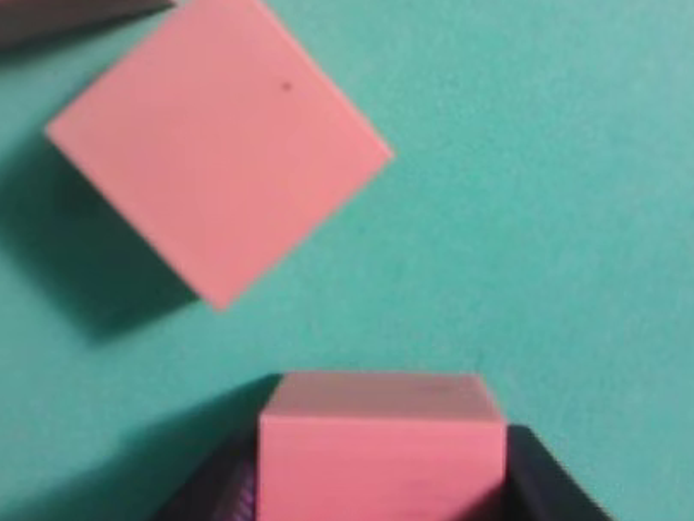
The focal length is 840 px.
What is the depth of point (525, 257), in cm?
13.5
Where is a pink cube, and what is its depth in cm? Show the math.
Pixel: (382, 468)
Endpoints: (258, 512), (499, 517)
Size in pixels = √((499 − 258)² + (517 − 512)²) = 241 px
True size ≈ 3.0 cm
Distance from the camera = focal length × true size / size in pixels = 840 × 3.0 / 241 = 10.5 cm
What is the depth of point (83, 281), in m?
0.132
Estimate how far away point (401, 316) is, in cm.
13.5
